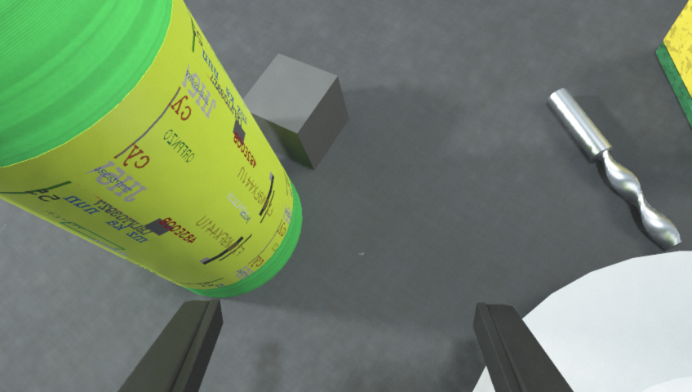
In this image, is the drill bit near (612, 170) less than 30 cm from the tips of the fingers? Return a boolean.
Answer: true
Which way is the cube near (297, 109) from the gripper, left or right?
Answer: left
Report the distance the cube near (297, 109) lies ahead of the fingertips along the gripper's heading. Roughly is fine.
Answer: 9 cm
